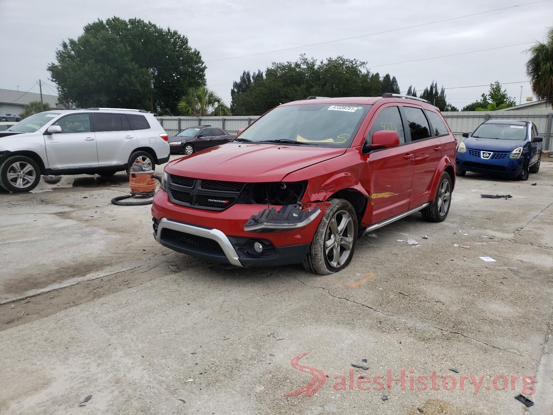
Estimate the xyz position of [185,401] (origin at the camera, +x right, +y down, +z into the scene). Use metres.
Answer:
(-0.51, 1.08, 2.50)

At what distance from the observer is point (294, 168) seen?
13.2ft

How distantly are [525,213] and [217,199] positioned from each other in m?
6.38

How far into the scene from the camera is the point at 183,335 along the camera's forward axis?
3.23 metres

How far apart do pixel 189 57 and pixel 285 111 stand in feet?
170

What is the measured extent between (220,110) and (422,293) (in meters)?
35.1

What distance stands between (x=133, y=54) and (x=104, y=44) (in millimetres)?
4554

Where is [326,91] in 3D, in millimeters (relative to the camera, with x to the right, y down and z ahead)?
(6454, -15044, 58125)

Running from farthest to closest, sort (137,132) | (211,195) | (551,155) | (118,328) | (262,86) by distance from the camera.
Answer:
(262,86) > (551,155) > (137,132) > (211,195) > (118,328)

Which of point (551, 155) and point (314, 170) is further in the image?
point (551, 155)

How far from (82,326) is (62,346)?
0.29 metres

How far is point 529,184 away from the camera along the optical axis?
12383mm

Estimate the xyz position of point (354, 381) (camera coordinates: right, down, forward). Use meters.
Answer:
(0.47, 1.05, 2.70)

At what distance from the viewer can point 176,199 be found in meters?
4.42

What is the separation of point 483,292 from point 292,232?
1.88m

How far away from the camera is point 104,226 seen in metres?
6.59

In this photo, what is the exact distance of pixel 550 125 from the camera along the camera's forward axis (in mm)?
22641

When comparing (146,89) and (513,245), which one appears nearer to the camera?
(513,245)

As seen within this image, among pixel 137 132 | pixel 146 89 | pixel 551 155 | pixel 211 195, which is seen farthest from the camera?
pixel 146 89

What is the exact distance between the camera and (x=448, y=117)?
84.3 ft

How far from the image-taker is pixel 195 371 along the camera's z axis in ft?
9.16

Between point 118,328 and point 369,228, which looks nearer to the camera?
point 118,328

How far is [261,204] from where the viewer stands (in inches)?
158
